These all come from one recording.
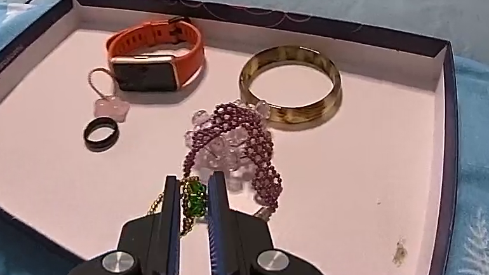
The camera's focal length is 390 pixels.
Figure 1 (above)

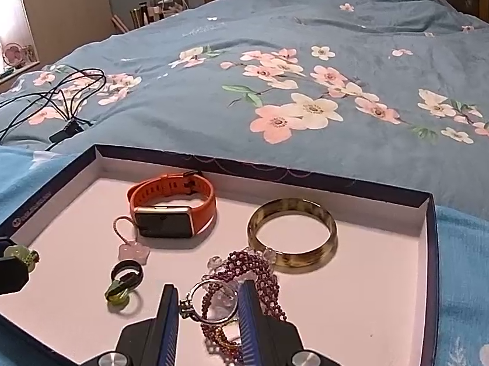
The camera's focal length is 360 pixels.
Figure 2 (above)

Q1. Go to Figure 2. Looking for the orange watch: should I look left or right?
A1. Left

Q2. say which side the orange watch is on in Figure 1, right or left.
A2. Left

